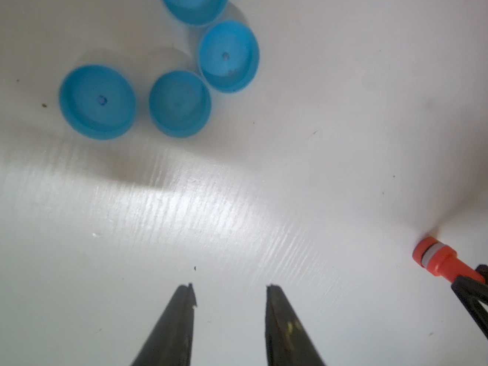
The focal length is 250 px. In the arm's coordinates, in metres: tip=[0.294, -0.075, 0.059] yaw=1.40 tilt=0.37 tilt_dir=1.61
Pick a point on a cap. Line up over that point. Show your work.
Cap: pixel (96, 96)
Going straight down, the gripper lands at: (199, 223)
Gap right in the picture ~ -0.039 m
Gap up in the picture ~ 0.066 m
Picture right, in the arm's axes = (cos(yaw), sin(yaw)) = (cos(1.40), sin(1.40)) = (0.170, 0.985)
Picture up, in the arm's axes = (-sin(yaw), cos(yaw)) = (-0.985, 0.170)
Move = gap right * picture right + gap up * picture up = -0.039 * (0.170, 0.985) + 0.066 * (-0.985, 0.170) = (-0.072, -0.027) m
Target = tip + move = (0.294, -0.075) + (-0.072, -0.027) = (0.222, -0.102) m
Length of the move = sqrt((-0.072)**2 + (-0.027)**2) = 0.077 m
Lined up before moving (within 0.02 m)? 0.077 >= 0.02, so no
